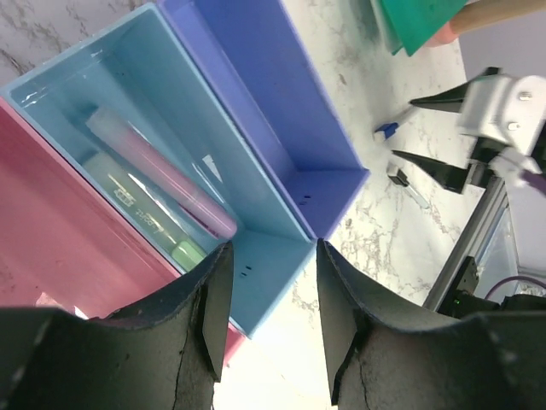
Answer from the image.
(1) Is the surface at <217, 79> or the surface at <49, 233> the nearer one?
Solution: The surface at <49, 233>
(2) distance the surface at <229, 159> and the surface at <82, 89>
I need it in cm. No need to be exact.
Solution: Approx. 9 centimeters
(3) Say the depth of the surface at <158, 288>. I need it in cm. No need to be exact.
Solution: Approx. 23 centimeters
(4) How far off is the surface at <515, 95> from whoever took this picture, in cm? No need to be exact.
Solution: Approx. 21 centimeters
